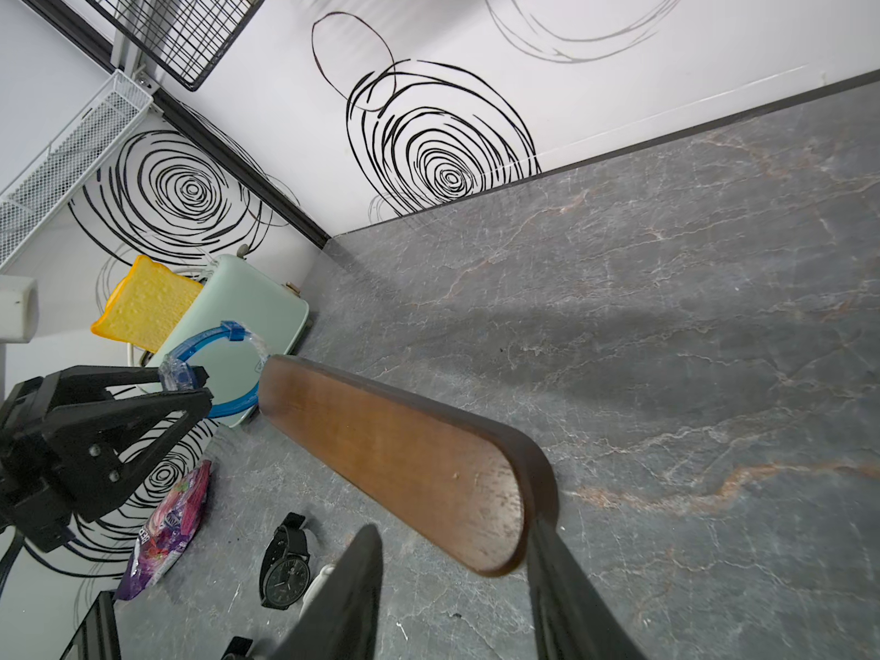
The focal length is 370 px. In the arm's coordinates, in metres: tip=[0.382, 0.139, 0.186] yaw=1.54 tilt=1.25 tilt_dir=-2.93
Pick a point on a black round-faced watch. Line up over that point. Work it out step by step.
Black round-faced watch: pixel (284, 567)
Going straight down, the gripper lands at: (510, 559)
Gap right in the image ≈ -0.308 m
Gap up in the image ≈ 0.045 m, after correcting for the viewing angle (in raw pixels, the point is below the landing spot)
Image right, in the arm's axes = (cos(yaw), sin(yaw)) = (cos(1.54), sin(1.54)) = (0.031, 1.000)
Image up, in the arm's axes = (-sin(yaw), cos(yaw)) = (-1.000, 0.031)
Move = gap right × image right + gap up × image up = -0.308 × (0.031, 1.000) + 0.045 × (-1.000, 0.031) = (-0.055, -0.307) m
New position = tip + move = (0.382, 0.139) + (-0.055, -0.307) = (0.327, -0.168) m
Distance to move = √((-0.055)² + (-0.307)²) = 0.312 m
Lined up before the move (within 0.02 m)? 0.312 ≥ 0.02, so no
